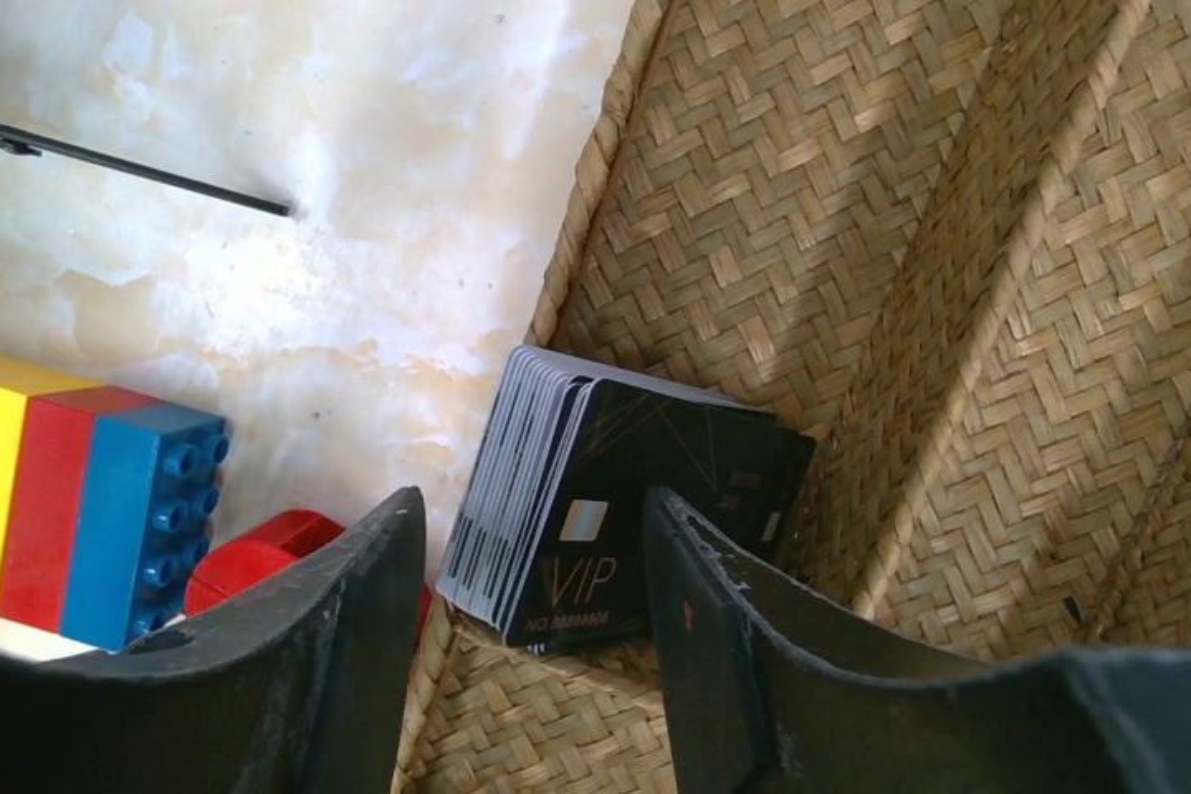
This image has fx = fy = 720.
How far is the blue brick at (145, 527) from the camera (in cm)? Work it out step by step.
Physical span ≈ 3.4 cm
Opposite edges: (80, 516), (207, 538)
Span in the image = √((207 - 80)² + (538 - 516)²) = 129 px
Distance = focal length × physical span / span in the image = 720 × 3.4 / 129 = 19.0 cm
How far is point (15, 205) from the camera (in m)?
0.21
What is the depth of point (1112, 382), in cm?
19.0
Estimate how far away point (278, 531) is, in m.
0.20
